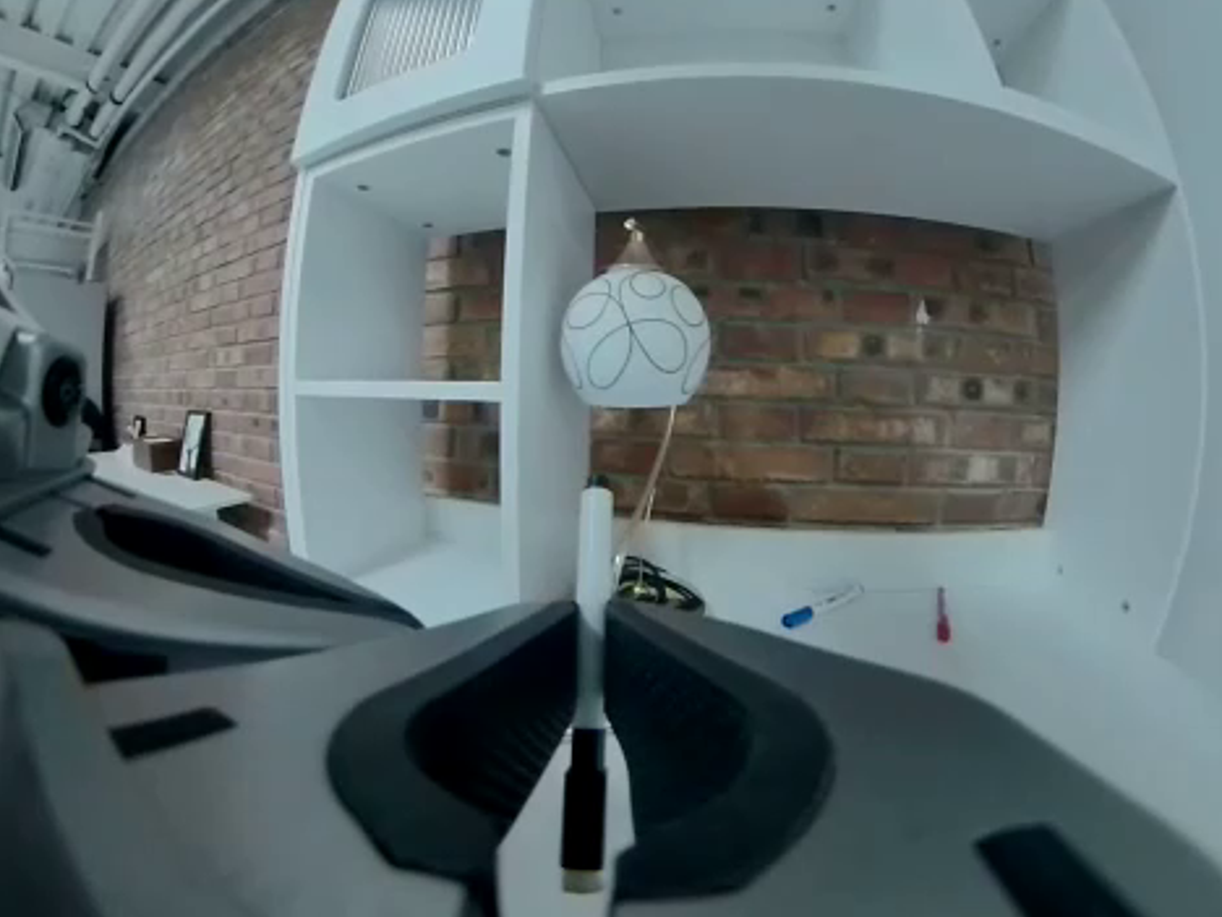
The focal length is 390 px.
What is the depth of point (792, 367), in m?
0.531
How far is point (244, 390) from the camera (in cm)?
82.8
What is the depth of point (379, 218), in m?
0.453
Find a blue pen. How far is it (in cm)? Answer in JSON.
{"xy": [844, 594], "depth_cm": 42.6}
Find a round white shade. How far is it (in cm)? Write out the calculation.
Pixel: (635, 330)
Edges: (562, 335), (708, 335)
Size in pixels = 708 − 562 = 146 px
True size ≈ 11.8 cm
Distance = focal length × true size / size in pixels = 390 × 11.8 / 146 = 31.5 cm
